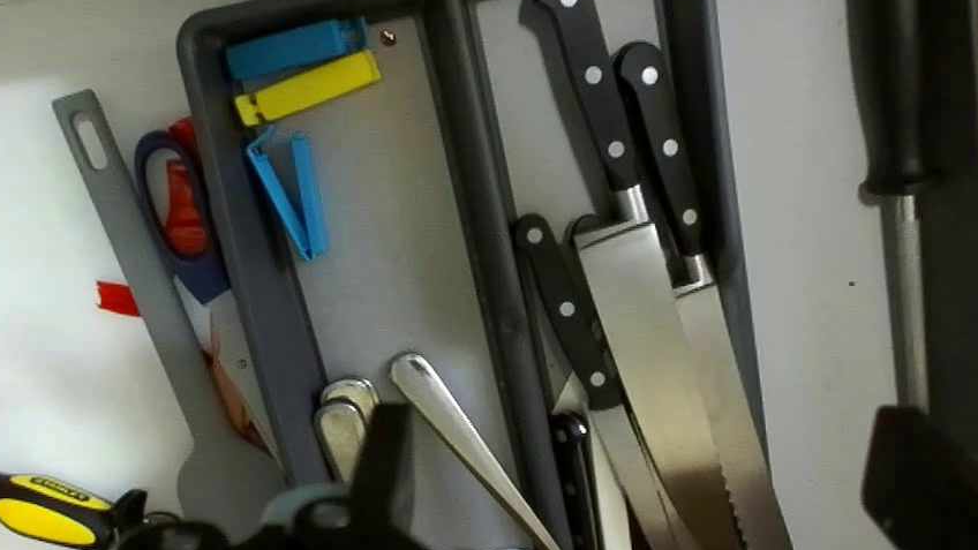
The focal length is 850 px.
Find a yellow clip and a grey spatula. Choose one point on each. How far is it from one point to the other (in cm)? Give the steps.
Yellow clip: at (309, 89), depth ≈ 37.3 cm
Grey spatula: at (130, 262), depth ≈ 39.2 cm
Offset in the image plane ≈ 11.4 cm
Depth offset = 39.2 − 37.3 = 1.9 cm
Straight-line distance = √(offset in the image plane² + depth offset²) = √(11.4² + 1.9²) = 11.6 cm
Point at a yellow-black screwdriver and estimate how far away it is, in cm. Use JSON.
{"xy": [45, 509], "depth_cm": 41.3}
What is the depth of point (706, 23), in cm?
36.4
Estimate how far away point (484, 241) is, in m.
0.393
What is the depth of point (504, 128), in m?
0.397
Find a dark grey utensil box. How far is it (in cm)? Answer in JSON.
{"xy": [471, 158], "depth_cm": 37.8}
